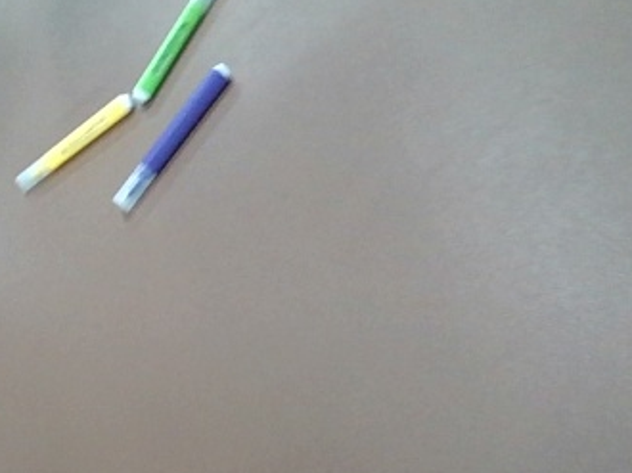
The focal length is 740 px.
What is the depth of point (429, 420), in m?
0.34
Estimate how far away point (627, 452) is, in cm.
28.5
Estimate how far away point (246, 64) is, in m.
0.56
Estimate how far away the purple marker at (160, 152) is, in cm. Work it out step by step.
Real span: about 13.4 cm
Edge pixels: (118, 208), (227, 67)
Apparent span = sqrt((227 - 118)^2 + (208 - 67)^2) = 178 px
Distance from the camera = focal length * real span / apparent span = 740 * 13.4 / 178 = 55.7 cm
